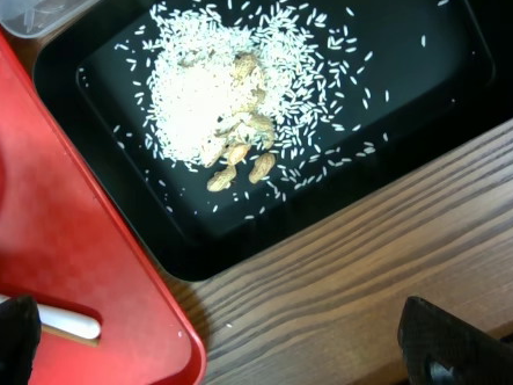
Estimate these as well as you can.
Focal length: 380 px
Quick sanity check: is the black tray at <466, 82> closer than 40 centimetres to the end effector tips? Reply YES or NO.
YES
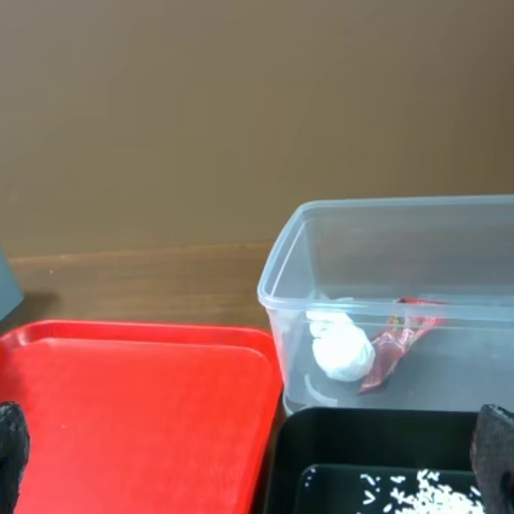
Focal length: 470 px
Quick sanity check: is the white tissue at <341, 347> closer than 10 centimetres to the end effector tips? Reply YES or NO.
NO
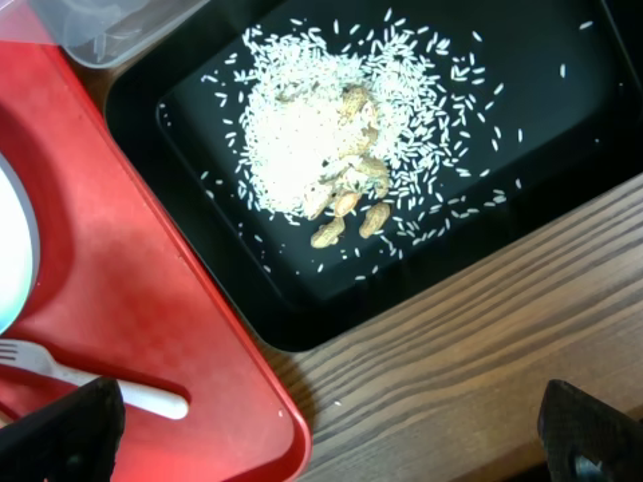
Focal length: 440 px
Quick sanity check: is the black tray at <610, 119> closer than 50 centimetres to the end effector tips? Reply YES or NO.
YES
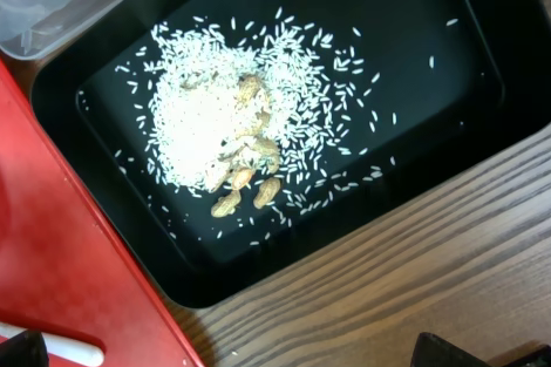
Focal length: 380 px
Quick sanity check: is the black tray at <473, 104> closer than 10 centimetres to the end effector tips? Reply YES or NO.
NO
